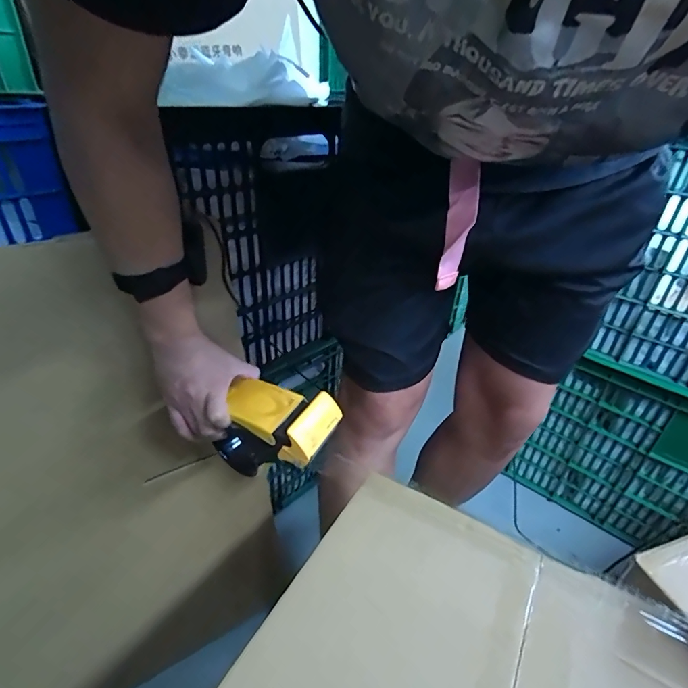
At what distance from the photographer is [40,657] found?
50.7 centimetres

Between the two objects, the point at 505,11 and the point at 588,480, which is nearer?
the point at 505,11

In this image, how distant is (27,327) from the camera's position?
44.7cm

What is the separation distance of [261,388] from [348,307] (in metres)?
0.146

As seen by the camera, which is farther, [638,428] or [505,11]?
[638,428]

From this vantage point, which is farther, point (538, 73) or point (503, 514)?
point (503, 514)

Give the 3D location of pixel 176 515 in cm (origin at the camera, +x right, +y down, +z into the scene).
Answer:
(-24.5, 25.1, 60.5)

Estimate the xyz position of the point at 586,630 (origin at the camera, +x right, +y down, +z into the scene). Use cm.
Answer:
(18.5, 21.8, 31.5)

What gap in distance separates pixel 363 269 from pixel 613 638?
41.2 cm

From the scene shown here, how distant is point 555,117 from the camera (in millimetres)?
249

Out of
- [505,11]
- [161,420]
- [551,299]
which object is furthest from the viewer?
[161,420]

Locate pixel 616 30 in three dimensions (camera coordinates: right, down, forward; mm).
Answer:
(126, -145, 191)

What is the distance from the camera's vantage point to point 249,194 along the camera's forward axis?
1.891ft

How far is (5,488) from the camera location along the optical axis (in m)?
0.468

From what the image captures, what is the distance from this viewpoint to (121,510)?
0.558 meters

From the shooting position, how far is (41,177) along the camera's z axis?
0.508 m

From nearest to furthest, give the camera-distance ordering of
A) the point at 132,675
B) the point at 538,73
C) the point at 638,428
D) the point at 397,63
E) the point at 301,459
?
the point at 538,73 < the point at 397,63 < the point at 301,459 < the point at 132,675 < the point at 638,428

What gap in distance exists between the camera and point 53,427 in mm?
484

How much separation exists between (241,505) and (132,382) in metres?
0.274

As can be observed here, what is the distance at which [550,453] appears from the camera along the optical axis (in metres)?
0.959

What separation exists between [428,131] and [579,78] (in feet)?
0.446

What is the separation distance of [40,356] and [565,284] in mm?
597

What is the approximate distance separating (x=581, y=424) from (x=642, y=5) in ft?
2.800
